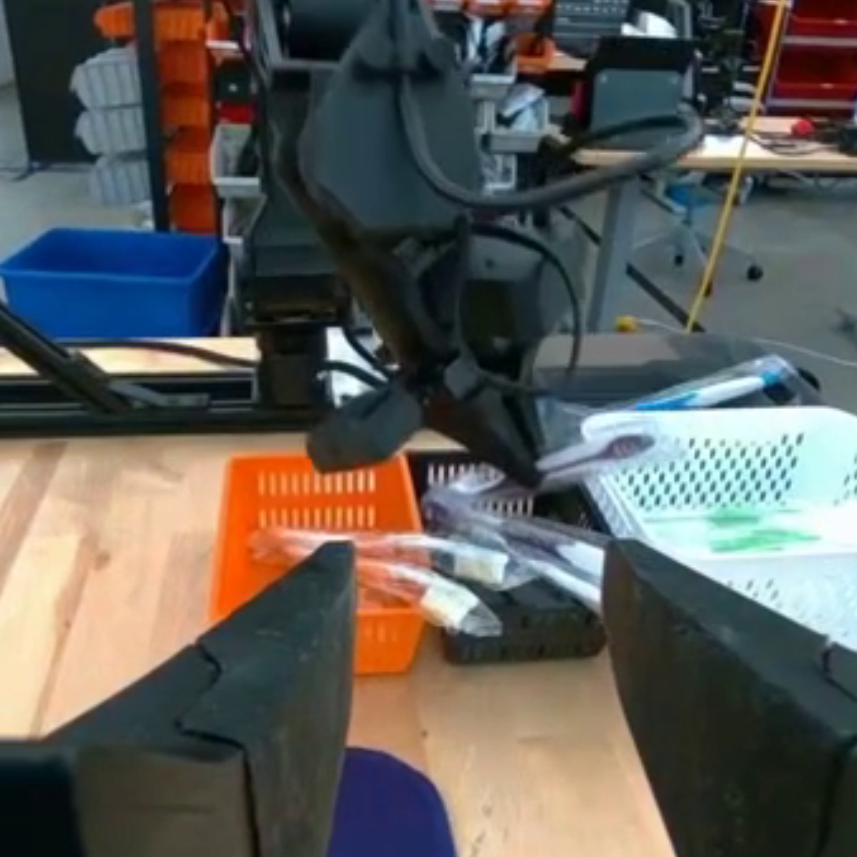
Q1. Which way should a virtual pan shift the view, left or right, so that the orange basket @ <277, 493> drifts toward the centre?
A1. left

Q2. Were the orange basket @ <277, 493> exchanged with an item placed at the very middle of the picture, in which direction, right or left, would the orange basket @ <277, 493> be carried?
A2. right

